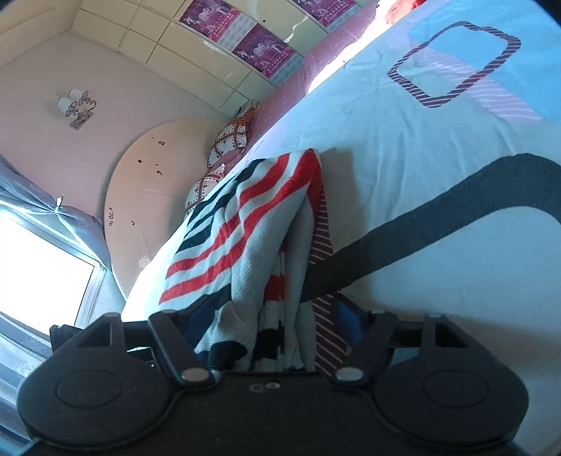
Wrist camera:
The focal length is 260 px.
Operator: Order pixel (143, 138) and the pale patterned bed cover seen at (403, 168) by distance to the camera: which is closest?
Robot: the pale patterned bed cover seen at (403, 168)
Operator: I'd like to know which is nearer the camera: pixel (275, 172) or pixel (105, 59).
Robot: pixel (275, 172)
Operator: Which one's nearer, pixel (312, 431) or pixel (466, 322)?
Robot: pixel (312, 431)
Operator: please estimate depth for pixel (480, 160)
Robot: 105 millimetres
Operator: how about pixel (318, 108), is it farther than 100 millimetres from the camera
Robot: yes
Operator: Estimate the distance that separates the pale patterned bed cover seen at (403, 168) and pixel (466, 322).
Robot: 105 millimetres
